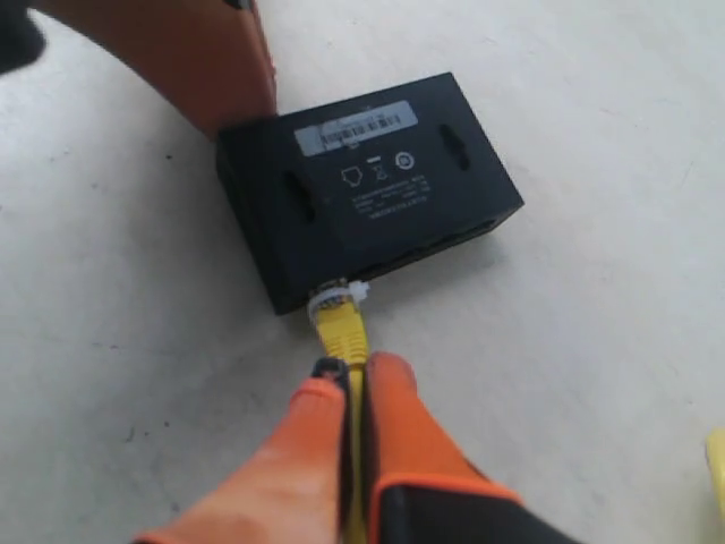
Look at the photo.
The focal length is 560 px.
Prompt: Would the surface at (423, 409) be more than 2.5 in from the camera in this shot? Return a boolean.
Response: True

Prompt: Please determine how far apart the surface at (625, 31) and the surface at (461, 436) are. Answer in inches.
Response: Approximately 7.9 in.

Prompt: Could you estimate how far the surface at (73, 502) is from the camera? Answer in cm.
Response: 13.7 cm, roughly.

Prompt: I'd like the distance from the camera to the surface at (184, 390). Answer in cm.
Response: 15.3 cm from the camera.

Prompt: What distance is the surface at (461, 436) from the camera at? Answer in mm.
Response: The surface at (461, 436) sits about 168 mm away.

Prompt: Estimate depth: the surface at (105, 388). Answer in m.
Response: Roughly 0.148 m from the viewpoint.

